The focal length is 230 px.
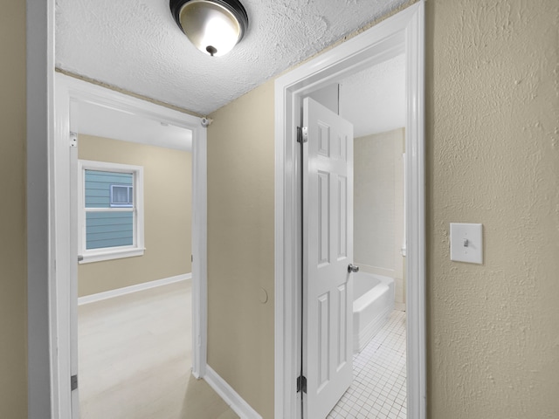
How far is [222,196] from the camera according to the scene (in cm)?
177

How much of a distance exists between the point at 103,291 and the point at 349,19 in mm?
4213

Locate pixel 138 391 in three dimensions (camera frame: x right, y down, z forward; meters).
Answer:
(-1.06, 1.37, 1.74)

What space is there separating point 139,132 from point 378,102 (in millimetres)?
2987

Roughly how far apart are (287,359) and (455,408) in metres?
0.79

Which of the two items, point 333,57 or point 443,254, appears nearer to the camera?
point 443,254

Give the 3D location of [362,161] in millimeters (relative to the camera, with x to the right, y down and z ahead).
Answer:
(1175, -678, 3293)

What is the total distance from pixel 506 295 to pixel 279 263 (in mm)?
943

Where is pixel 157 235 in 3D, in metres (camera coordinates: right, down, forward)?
(-2.10, 0.44, 3.98)

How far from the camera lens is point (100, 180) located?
3572mm

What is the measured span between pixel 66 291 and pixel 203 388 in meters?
1.21

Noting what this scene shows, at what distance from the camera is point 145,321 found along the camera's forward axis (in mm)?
2783

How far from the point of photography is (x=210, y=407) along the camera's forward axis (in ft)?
5.32

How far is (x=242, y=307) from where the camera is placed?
1599 mm

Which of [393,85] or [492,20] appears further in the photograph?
[393,85]

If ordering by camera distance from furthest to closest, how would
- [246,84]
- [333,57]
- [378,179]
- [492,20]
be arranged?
[378,179] → [246,84] → [333,57] → [492,20]

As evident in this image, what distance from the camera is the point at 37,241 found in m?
0.46

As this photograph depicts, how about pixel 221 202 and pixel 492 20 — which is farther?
pixel 221 202

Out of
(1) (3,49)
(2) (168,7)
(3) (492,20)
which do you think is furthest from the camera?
(2) (168,7)

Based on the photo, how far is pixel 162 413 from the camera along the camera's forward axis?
5.12 feet

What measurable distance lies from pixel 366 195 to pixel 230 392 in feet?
8.94

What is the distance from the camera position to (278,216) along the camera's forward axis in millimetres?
1350

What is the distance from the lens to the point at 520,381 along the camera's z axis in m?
0.68
